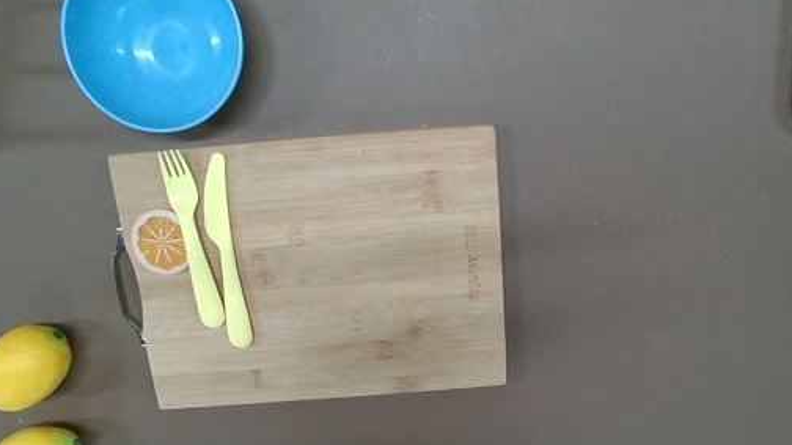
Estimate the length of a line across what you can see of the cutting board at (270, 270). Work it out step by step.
Physical span ≈ 32.3 cm
Edges: (136, 280), (500, 255)
Span in pixels = √((500 - 136)² + (280 - 255)²) = 365 px
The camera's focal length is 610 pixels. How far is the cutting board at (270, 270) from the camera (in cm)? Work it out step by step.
Depth = focal length × physical span / span in pixels = 610 × 32.3 / 365 = 54.0 cm
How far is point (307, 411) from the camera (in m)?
0.585
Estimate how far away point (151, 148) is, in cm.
52.0
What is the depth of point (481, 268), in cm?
54.4
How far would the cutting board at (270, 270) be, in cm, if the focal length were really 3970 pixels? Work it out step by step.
Depth = focal length × physical span / span in pixels = 3970 × 32.3 / 365 = 351.3 cm
